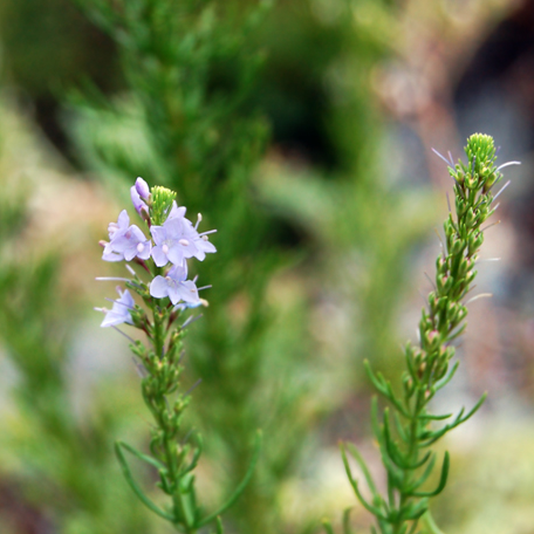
I need the width of the lavender flower at pixel (179, 239). (Unit: cm) Reply in plain English.
Answer: Looks like 1.1 centimetres.
How far is the lavender flower at pixel (179, 239) from where the picture was taken in cm? Reply in plain English.
Answer: That's 16.6 centimetres.
